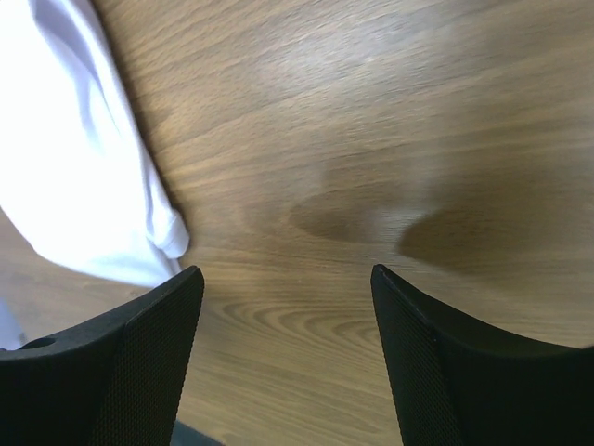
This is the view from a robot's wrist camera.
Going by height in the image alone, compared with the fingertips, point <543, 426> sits lower.
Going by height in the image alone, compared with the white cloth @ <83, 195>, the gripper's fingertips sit lower.
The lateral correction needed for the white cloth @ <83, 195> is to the left.
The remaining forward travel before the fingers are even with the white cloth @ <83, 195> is 9.6 centimetres.
